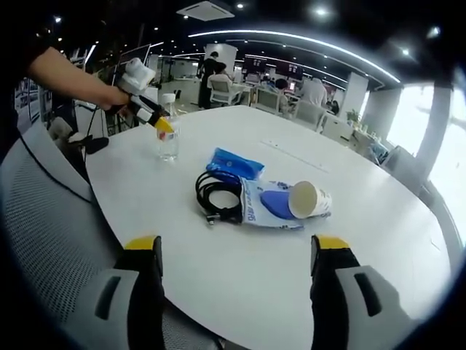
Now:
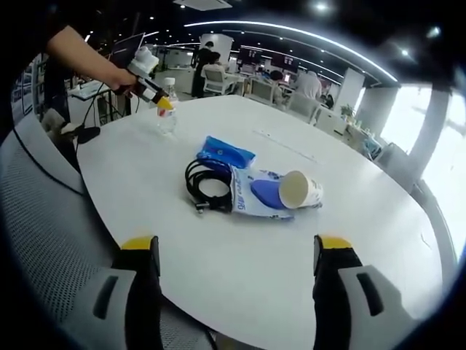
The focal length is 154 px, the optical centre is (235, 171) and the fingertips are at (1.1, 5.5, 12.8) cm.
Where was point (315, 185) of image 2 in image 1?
[323, 195]
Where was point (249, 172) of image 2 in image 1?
[258, 183]
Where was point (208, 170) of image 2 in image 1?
[218, 182]
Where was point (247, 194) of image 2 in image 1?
[257, 205]
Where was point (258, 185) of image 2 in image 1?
[268, 196]
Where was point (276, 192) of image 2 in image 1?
[285, 203]
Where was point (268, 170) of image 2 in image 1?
[277, 181]
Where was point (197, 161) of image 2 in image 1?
[207, 173]
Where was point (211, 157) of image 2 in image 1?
[220, 169]
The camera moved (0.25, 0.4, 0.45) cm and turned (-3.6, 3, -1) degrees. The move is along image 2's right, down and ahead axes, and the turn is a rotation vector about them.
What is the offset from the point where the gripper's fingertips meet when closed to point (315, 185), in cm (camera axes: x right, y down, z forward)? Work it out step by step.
In image 1: (323, 195)
Lens distortion: too large to triangulate
Depth by eye ≈ 26.8 cm
Right of the camera ≈ 15.4 cm
Down from the camera ≈ 2.7 cm
From the fingertips = (right, down, depth) - fingertips = (15.4, 2.7, 26.8) - (1.1, 5.5, 12.8) = (14.3, -2.8, 14.0) cm
If I closed now, would that point be between the fingertips? no
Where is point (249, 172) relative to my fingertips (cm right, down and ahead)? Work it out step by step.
In image 1: (258, 183)
Lens distortion: small
With the camera's turn undone = (258, 183) rotated by (3.6, -3, 1) degrees = (250, 174)
Disparity in y = 174 - 172 = 2 px, too small to triangulate
Depth by eye ≈ 33.7 cm
Right of the camera = (x - centre x) × depth / focal length = (249 - 235) × 33.7 / 154 = 3.1 cm
Down from the camera = (y - centre y) × depth / focal length = (172 - 171) × 33.7 / 154 = 0.2 cm
From the fingertips = (right, down, depth) - fingertips = (3.1, 0.2, 33.7) - (1.1, 5.5, 12.8) = (2.0, -5.3, 20.9) cm
If I closed now, would that point be between the fingertips? no
